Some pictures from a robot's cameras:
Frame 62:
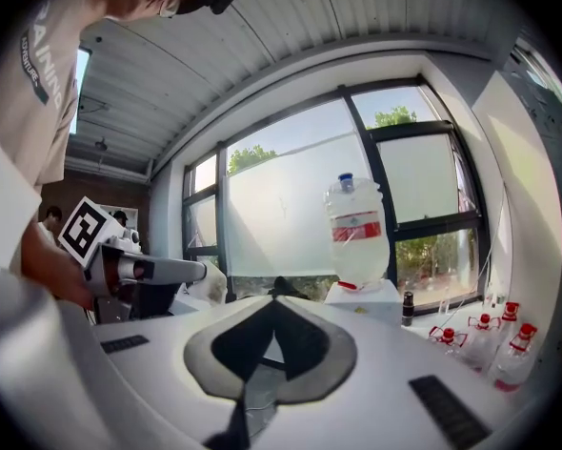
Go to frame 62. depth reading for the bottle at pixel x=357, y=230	50 centimetres
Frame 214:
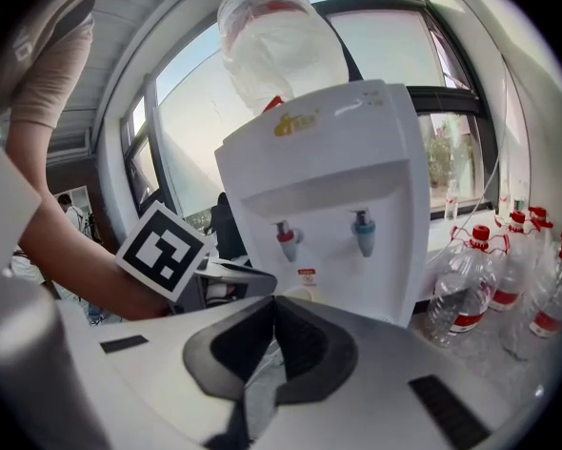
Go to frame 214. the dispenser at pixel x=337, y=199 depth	20 centimetres
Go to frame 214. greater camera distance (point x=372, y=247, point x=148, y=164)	point x=148, y=164
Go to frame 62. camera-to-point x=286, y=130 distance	142 centimetres
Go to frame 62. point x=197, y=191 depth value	206 centimetres
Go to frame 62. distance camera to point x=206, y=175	199 centimetres
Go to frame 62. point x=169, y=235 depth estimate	178 centimetres
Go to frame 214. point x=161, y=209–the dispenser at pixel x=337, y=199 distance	21 centimetres
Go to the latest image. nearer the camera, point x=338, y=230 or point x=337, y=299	point x=338, y=230
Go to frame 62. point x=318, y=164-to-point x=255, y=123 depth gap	32 centimetres
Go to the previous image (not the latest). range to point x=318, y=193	124 centimetres
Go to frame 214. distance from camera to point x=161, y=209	10 centimetres
